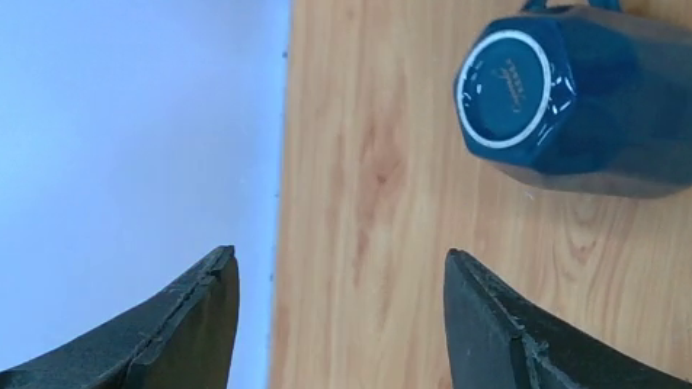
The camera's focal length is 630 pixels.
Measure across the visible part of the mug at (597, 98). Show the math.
Real size ≈ 8.7 cm
Edge pixels: (537, 185), (653, 19)
Apparent size = √((653 − 537)² + (185 − 19)²) = 203 px
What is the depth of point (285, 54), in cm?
63.3
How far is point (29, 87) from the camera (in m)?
0.506
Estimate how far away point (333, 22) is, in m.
0.538
